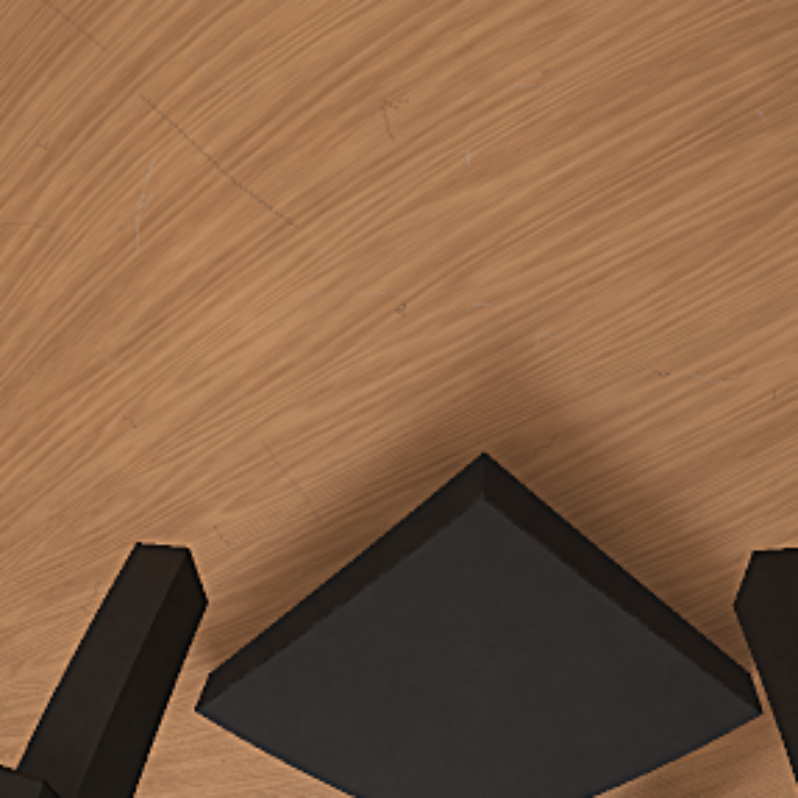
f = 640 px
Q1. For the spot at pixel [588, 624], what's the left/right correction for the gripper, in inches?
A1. 1.6 inches to the right

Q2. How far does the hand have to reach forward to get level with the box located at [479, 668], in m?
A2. 0.072 metres

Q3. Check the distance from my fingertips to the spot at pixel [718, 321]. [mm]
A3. 121 millimetres

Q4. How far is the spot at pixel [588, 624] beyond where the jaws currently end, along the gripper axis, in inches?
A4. 2.8 inches

